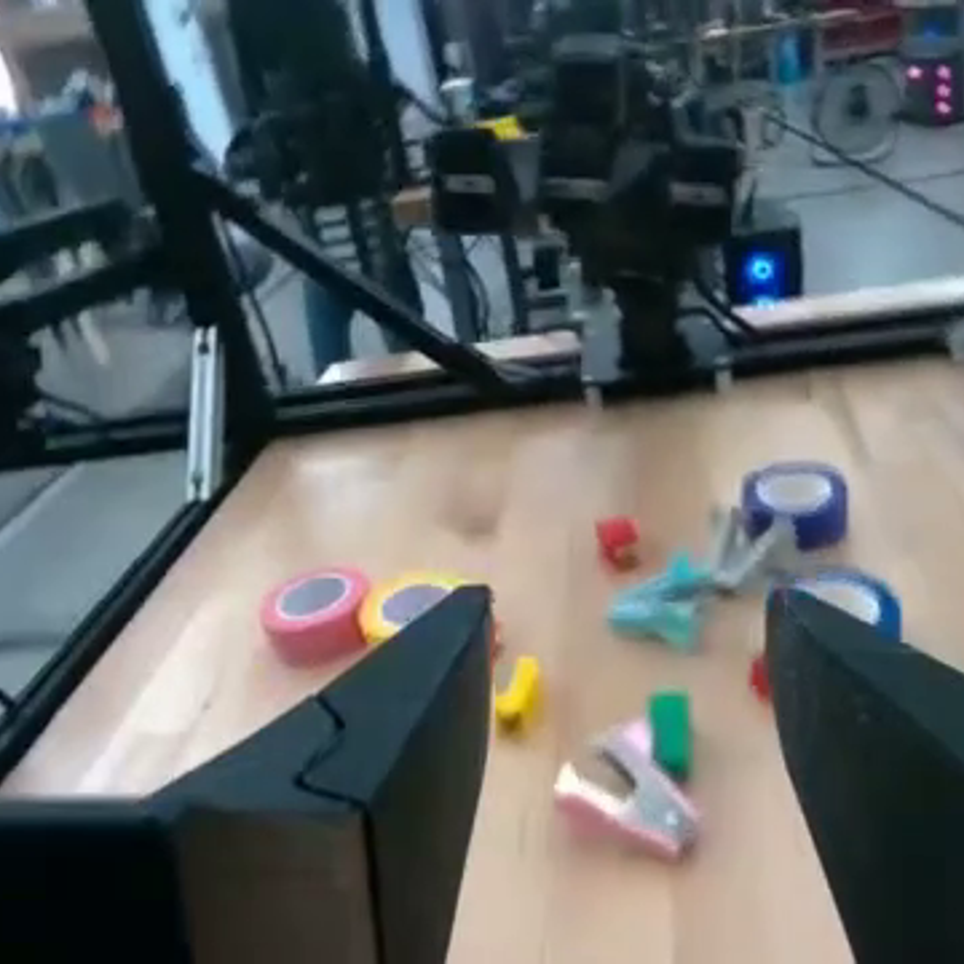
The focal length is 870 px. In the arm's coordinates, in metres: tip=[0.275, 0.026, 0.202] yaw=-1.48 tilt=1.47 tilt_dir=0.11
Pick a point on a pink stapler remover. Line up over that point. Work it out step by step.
Pink stapler remover: at (652, 815)
Going straight down, the gripper lands: below the image
Offset right in the image ≈ -0.007 m
Offset up in the image ≈ 0.156 m
Image right, in the arm's axes = (cos(yaw), sin(yaw)) = (cos(-1.48), sin(-1.48)) = (0.091, -0.996)
Image up, in the arm's axes = (-sin(yaw), cos(yaw)) = (0.996, 0.091)
Move = offset right × image right + offset up × image up = -0.007 × (0.091, -0.996) + 0.156 × (0.996, 0.091) = (0.155, 0.021) m
Goal = tip + move = (0.275, 0.026) + (0.155, 0.021) = (0.430, 0.047) m
Length of the move = √(0.155² + 0.021²) = 0.156 m
Lined up to begin with (within 0.02 m)? 0.156 ≥ 0.02, so no
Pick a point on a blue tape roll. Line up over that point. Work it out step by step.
Blue tape roll: at (793, 491)
Going straight down, the gripper lands: below the image
Offset right in the image ≈ 0.098 m
Offset up in the image ≈ 0.365 m
Image right, in the arm's axes = (cos(yaw), sin(yaw)) = (cos(-1.48), sin(-1.48)) = (0.091, -0.996)
Image up, in the arm's axes = (-sin(yaw), cos(yaw)) = (0.996, 0.091)
Move = offset right × image right + offset up × image up = 0.098 × (0.091, -0.996) + 0.365 × (0.996, 0.091) = (0.372, -0.064) m
Goal = tip + move = (0.275, 0.026) + (0.372, -0.064) = (0.647, -0.038) m
Length of the move = √(0.372² + (-0.064)²) = 0.377 m
Lined up to begin with (within 0.02 m)? 0.377 ≥ 0.02, so no
